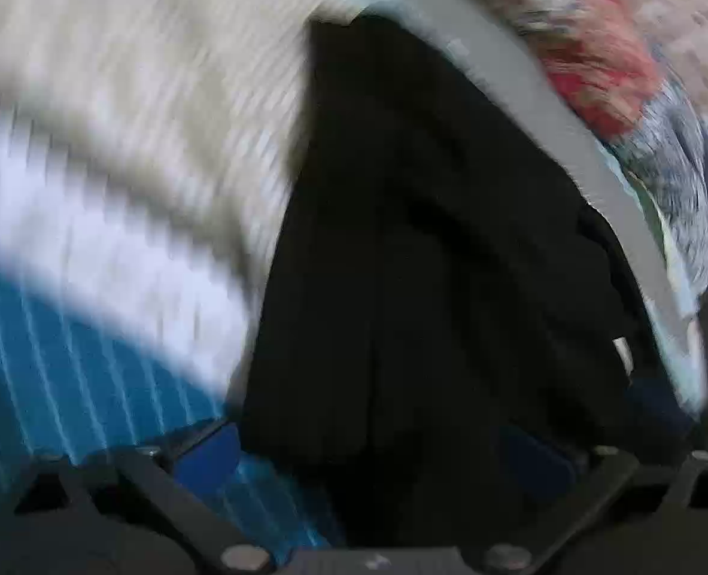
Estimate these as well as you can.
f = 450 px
what depth is the red floral cloth seen at (604, 65) at
(A) 20.5 inches
(B) 37.8 inches
-> (A) 20.5 inches
Which one is closer to the lens, the surface at (221, 73) or the striped bedspread seen at (36, 161), in this image?
(A) the surface at (221, 73)
(B) the striped bedspread seen at (36, 161)
-> (B) the striped bedspread seen at (36, 161)
need distance the surface at (5, 197) to the red floral cloth seen at (604, 65)
(A) 7.7 inches
(B) 27.4 inches
(C) 14.5 inches
-> (B) 27.4 inches
What is the direct line distance between the surface at (39, 319) and the striped bedspread seen at (36, 161)?
(A) 1.5 inches
(B) 2.3 inches
(C) 0.9 inches
-> (B) 2.3 inches
Which is farther away in this picture, the surface at (616, 541) or the surface at (73, 429)?
(A) the surface at (73, 429)
(B) the surface at (616, 541)
-> (A) the surface at (73, 429)
